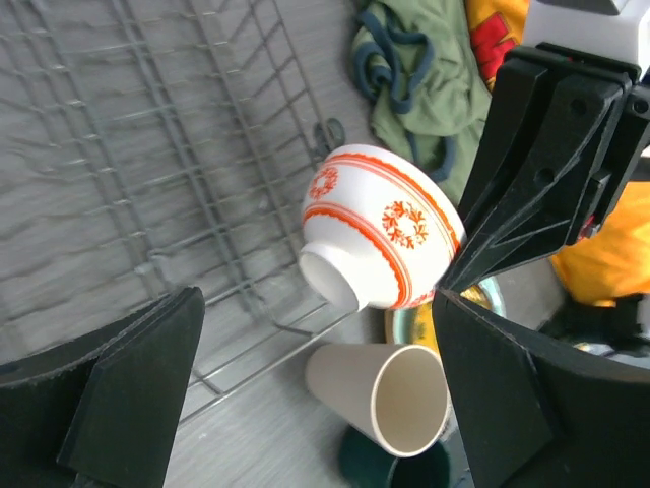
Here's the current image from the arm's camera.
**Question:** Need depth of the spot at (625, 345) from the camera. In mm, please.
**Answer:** 585

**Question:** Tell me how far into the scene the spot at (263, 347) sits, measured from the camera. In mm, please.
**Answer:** 394

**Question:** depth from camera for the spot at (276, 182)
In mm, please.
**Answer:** 415

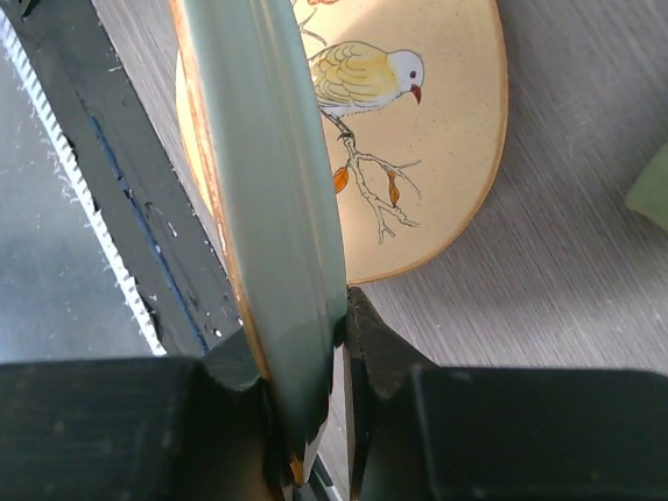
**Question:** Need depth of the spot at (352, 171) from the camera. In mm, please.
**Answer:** 235

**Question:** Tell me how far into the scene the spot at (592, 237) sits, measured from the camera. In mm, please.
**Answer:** 204

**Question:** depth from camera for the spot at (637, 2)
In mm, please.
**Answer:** 176

